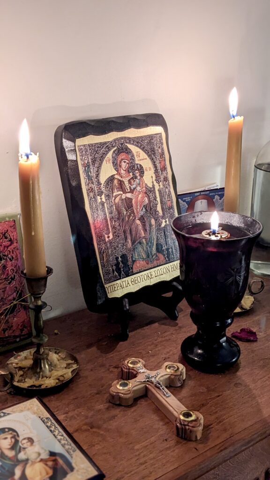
[request] Can you estimate how far the brass candlestick at column 42, row 356 is from the tall lit candle at column 30, row 206 (m)? A rough figure will do. Answer in JSON.
[reply] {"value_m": 0.15}
[request] How far off is the tall lit candle at column 30, row 206 from whoever took this picture (m)? A rough figure will do. Answer in JSON.
[reply] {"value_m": 0.72}
[request] Compute the depth of the spot at pixel column 14, row 148 in camera coordinates. Give it in m. A rough figure will do. Answer in JSON.
[reply] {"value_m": 0.82}
